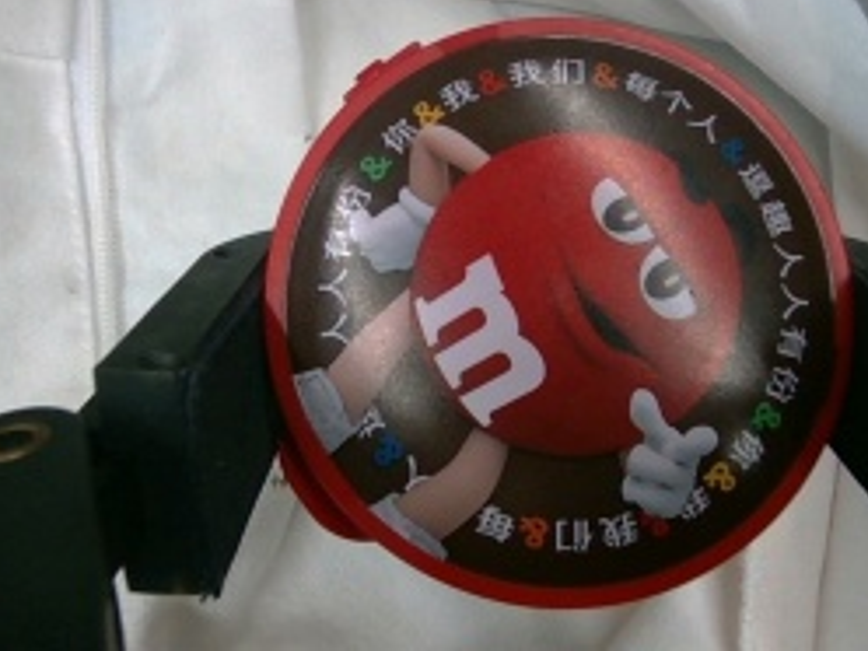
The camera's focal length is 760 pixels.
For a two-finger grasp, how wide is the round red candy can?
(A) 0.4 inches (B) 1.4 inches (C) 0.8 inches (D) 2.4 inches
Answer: D
